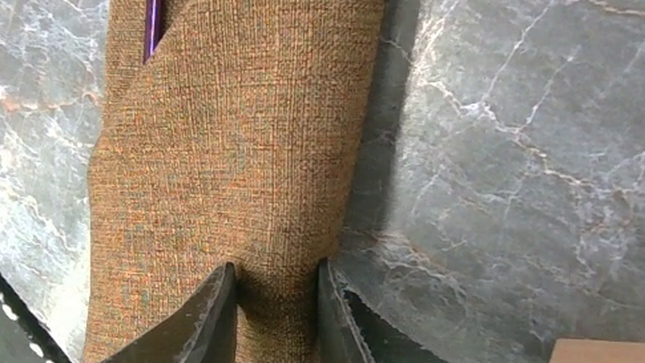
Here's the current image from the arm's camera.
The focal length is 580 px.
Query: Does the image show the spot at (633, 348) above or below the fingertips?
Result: below
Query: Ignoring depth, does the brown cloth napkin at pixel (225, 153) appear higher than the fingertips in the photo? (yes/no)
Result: yes
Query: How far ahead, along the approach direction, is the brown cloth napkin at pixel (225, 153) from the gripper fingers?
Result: 0.023 m
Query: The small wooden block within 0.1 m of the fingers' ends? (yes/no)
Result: yes
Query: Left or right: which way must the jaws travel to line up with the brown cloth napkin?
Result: left
